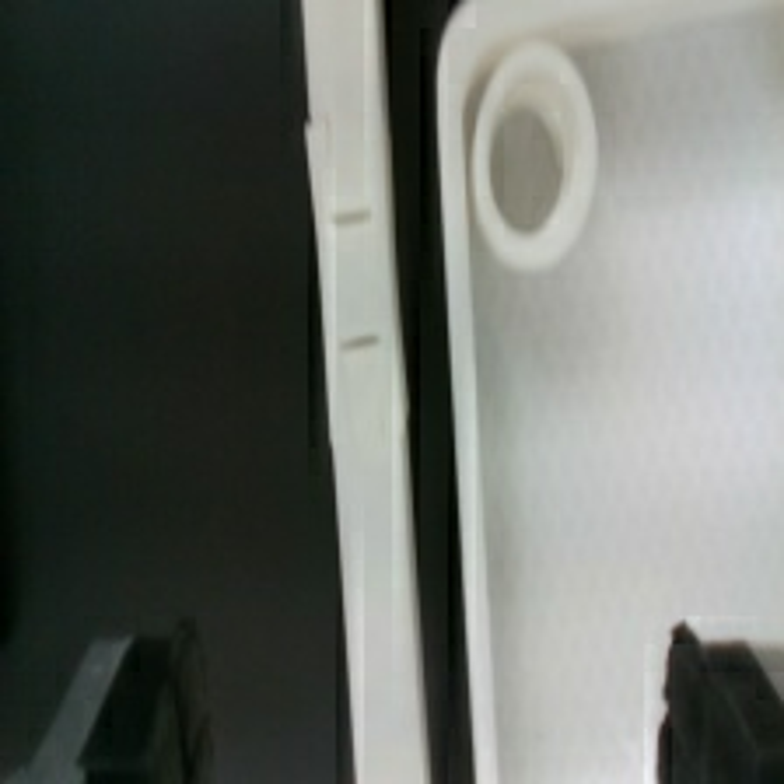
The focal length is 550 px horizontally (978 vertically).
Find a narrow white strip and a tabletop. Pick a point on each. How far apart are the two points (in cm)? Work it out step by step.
Narrow white strip: at (351, 421), depth ~ 16.0 cm
Tabletop: at (614, 456), depth ~ 18.1 cm
Offset across the image ~ 8.5 cm
Depth offset = 18.1 - 16.0 = 2.1 cm
Total distance = sqrt(offset across the image**2 + depth offset**2) = sqrt(8.5**2 + 2.1**2) = 8.8 cm
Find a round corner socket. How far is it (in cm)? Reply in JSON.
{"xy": [533, 159], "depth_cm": 17.8}
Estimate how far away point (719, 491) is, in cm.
18.0
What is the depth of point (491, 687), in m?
0.188
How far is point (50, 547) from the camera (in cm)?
19.9
